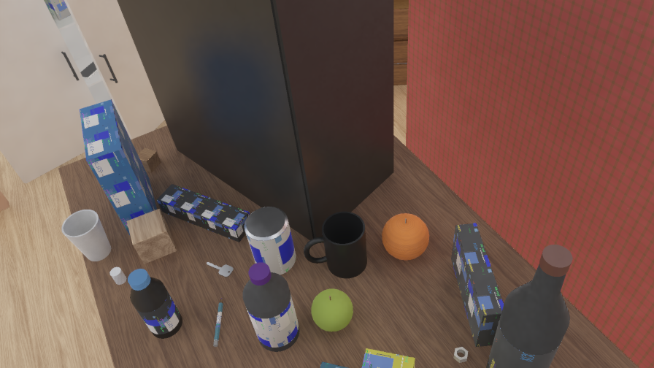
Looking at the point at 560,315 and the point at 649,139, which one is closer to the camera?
the point at 560,315

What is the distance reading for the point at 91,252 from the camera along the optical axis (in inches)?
38.35

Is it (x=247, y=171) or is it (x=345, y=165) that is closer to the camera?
(x=345, y=165)

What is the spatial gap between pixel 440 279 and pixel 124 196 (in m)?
0.58

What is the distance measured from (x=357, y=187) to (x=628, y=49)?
1.713 feet

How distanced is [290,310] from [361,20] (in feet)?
1.46

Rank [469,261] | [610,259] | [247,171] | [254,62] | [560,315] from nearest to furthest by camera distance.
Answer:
[560,315] < [254,62] < [469,261] < [247,171] < [610,259]

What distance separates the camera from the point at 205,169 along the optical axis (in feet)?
3.76

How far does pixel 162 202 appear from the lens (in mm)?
1040

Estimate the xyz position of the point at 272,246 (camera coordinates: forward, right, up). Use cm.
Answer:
(87.4, -9.0, -10.3)

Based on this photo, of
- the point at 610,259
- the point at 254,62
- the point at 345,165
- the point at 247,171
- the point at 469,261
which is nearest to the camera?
the point at 254,62

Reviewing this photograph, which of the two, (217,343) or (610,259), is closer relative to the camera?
(217,343)

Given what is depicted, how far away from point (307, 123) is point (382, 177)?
31.3 cm

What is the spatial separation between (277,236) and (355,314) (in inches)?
7.22

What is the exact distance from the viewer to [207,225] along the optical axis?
1015 millimetres

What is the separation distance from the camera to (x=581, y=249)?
1.22 m

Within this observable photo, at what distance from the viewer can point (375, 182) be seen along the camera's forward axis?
104.9cm

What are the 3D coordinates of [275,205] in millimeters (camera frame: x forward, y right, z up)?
(1001, -98, -41)

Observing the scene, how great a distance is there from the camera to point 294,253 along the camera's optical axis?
942mm

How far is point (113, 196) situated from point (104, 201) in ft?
0.61

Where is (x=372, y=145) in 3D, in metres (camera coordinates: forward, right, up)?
(0.973, 0.084, 0.071)

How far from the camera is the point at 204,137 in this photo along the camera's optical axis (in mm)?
1045

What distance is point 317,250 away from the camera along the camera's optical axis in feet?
3.18
